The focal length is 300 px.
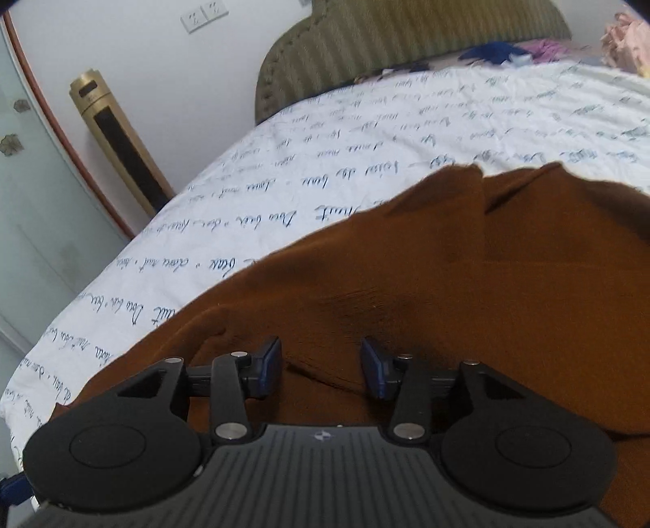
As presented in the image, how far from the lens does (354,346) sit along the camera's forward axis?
15.9 centimetres

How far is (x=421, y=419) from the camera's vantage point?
2.40 inches

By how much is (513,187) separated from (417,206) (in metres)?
0.08

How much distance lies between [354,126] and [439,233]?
0.30m

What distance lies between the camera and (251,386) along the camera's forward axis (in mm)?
93

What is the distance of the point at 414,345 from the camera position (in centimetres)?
14.2

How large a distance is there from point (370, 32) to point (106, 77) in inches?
42.42

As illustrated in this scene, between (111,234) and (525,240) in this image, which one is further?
(111,234)

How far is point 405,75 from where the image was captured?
50.8 centimetres

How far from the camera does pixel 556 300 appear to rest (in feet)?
0.39

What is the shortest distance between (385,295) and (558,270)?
10.5cm

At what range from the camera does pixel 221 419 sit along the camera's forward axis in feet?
0.20

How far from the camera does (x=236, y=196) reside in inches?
15.08

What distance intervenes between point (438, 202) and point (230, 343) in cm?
17.6

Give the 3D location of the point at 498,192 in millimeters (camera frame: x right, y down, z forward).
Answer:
(136, -61, 198)

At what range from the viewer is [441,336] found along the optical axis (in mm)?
136

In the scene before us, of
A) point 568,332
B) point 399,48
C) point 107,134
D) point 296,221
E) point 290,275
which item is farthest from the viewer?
point 399,48

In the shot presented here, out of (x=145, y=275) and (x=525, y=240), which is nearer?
(x=525, y=240)

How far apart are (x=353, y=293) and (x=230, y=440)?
14.0 cm

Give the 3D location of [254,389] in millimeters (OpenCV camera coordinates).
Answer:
(-22, 39, 93)

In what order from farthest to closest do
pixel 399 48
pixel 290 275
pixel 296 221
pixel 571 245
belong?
pixel 399 48, pixel 296 221, pixel 290 275, pixel 571 245

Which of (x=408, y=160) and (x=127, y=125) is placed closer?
(x=408, y=160)

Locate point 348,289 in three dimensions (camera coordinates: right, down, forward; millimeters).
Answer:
(17, 12, 191)
